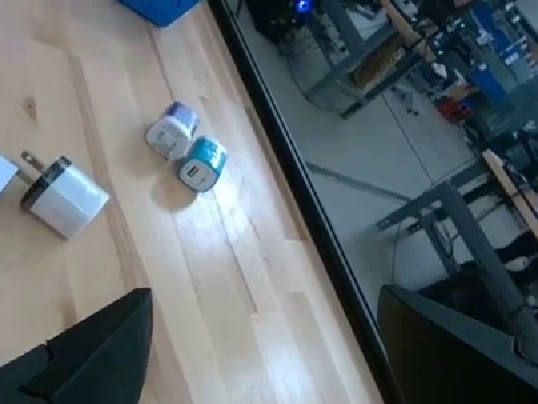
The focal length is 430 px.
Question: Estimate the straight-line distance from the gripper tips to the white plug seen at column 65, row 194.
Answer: 6.3 inches

